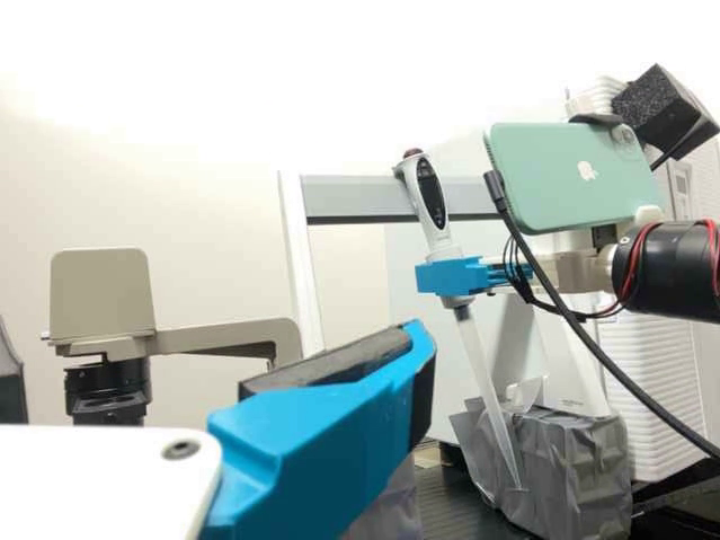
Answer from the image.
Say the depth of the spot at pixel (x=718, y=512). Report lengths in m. 0.689 meters
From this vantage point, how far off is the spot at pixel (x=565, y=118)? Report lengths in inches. 22.0 inches
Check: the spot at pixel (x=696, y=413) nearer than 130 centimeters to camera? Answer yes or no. yes
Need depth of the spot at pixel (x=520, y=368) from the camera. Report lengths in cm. 60.6 centimeters
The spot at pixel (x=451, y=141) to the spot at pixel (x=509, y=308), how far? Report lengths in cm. 25.6 centimeters
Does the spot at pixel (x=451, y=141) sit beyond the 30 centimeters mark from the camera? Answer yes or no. yes
